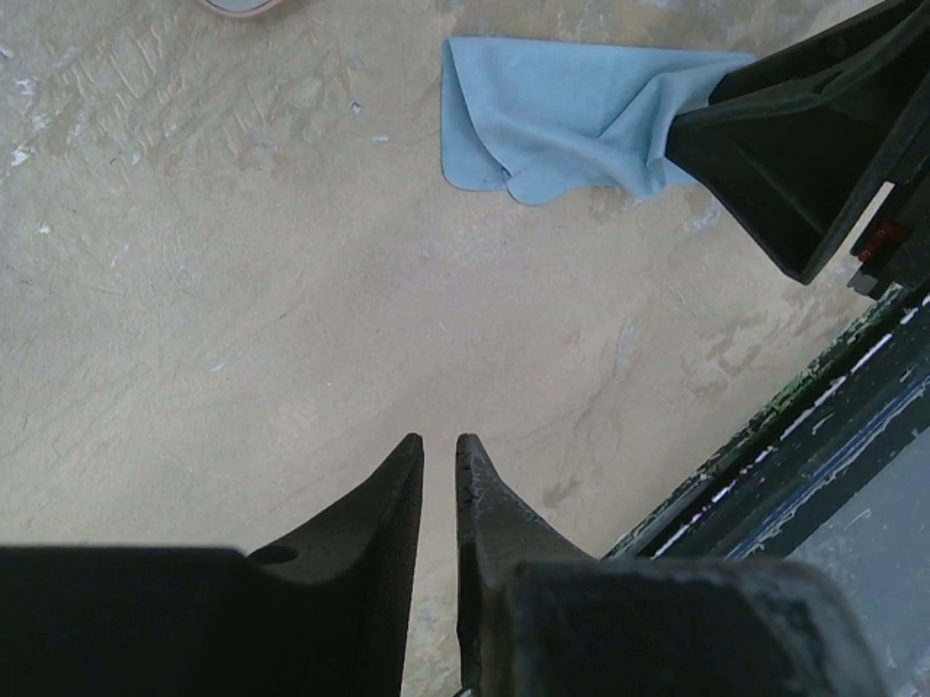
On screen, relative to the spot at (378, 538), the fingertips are higher.
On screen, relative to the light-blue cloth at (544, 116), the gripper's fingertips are lower.
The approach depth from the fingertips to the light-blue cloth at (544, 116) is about 13.1 centimetres.
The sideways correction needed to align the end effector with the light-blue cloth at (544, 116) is 3.7 centimetres to the right.
